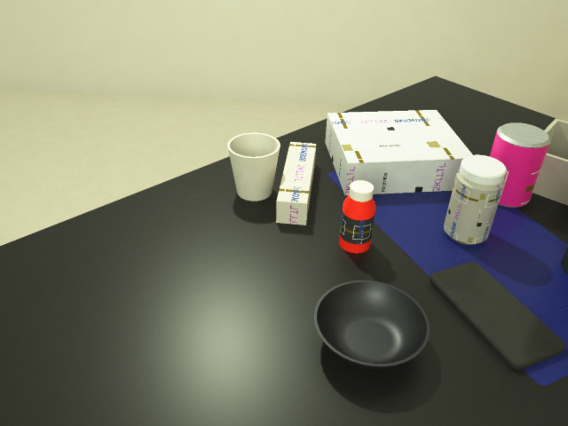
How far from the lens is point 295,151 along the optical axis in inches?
33.72

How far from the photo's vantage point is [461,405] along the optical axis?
1.724 feet

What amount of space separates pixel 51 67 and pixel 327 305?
305.4 centimetres

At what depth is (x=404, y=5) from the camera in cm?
279.6

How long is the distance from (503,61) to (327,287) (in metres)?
2.718

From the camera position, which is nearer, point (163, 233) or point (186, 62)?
point (163, 233)

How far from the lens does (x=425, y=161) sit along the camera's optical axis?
803 millimetres

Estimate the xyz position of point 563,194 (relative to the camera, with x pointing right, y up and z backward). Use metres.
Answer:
(0.428, 0.028, -0.814)

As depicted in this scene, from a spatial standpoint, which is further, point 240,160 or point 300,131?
point 300,131

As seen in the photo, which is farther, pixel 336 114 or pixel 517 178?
pixel 336 114

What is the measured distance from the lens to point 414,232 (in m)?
0.751

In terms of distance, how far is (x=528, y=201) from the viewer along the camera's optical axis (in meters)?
0.808

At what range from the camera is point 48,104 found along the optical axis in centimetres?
306.7

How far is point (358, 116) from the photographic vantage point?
0.919m

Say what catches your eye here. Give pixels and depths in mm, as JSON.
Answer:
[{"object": "box", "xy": [296, 184], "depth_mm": 777}, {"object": "cup", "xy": [254, 169], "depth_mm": 766}]

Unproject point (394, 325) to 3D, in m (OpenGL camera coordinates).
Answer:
(0.125, -0.127, -0.601)

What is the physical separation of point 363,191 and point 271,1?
2.431 meters

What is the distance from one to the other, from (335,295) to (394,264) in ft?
0.408
